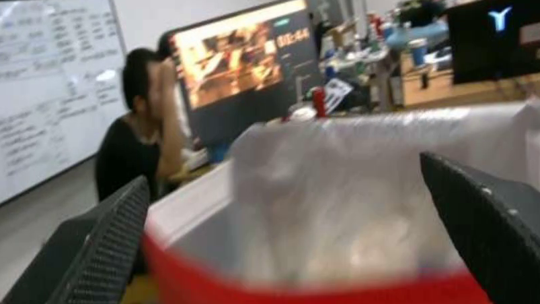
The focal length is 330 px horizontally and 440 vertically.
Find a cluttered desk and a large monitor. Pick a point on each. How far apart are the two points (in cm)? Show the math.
Cluttered desk: pixel (444, 83), depth ≈ 150.3 cm
Large monitor: pixel (242, 69), depth ≈ 139.1 cm
Offset across the image ≈ 92.6 cm
Depth offset = 150.3 − 139.1 = 11.2 cm
Total distance = √(offset across the image² + depth offset²) = √(92.6² + 11.2²) = 93.3 cm
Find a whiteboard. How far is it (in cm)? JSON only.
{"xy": [14, 104], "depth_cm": 201.5}
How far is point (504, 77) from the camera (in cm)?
130.8
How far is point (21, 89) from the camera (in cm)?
205.4
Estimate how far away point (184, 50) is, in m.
1.314
